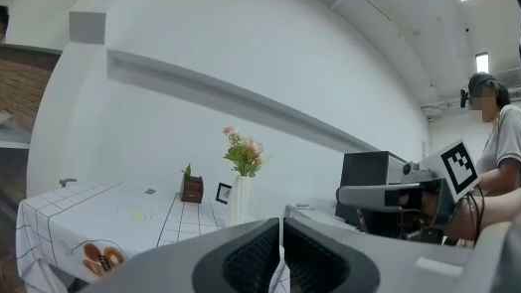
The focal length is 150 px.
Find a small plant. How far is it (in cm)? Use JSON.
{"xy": [244, 152], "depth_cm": 51.1}
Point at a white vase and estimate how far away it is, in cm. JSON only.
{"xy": [240, 195], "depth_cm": 50.3}
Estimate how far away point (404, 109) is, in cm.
207.9
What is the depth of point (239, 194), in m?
0.503
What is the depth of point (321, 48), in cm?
123.4
